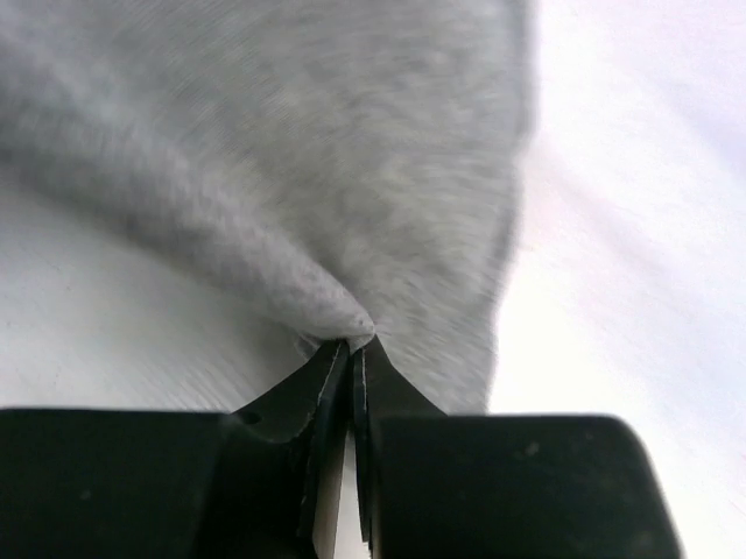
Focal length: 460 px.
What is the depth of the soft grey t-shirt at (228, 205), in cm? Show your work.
Physical span ≈ 17.6 cm
Opposite edges: (69, 205), (515, 205)
Span in pixels = 515 − 69 = 446 px
Distance = focal length × physical span / span in pixels = 460 × 17.6 / 446 = 18.2 cm
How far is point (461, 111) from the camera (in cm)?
18.7
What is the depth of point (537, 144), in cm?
21.2
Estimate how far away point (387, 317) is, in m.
0.167
